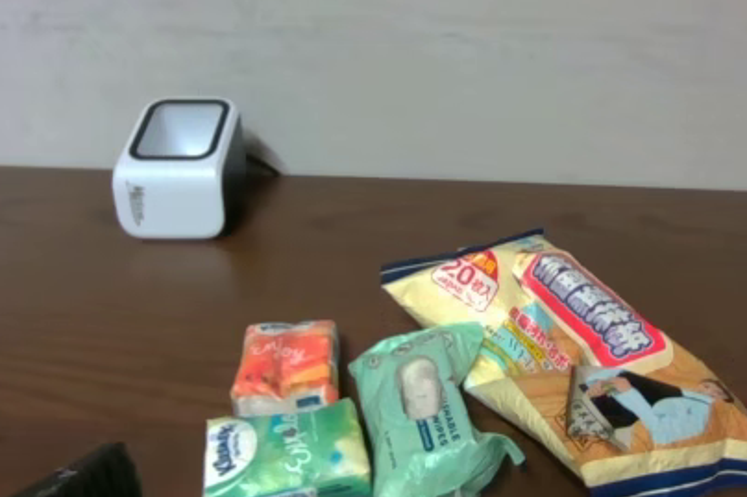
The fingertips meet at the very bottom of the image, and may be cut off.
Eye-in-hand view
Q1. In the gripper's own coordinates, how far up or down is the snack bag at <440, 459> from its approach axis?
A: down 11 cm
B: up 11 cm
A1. A

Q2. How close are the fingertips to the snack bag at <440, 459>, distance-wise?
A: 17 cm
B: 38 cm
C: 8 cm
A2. A

